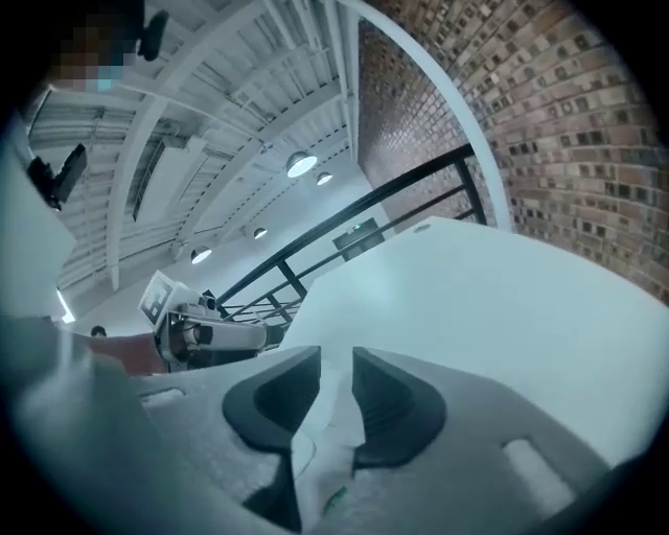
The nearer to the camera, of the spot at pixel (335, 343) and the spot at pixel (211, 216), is the spot at pixel (335, 343).
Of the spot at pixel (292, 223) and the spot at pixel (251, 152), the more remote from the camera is the spot at pixel (292, 223).
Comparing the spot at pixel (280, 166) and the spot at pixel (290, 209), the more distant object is the spot at pixel (290, 209).
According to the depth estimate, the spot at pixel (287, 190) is 553 cm from the camera.
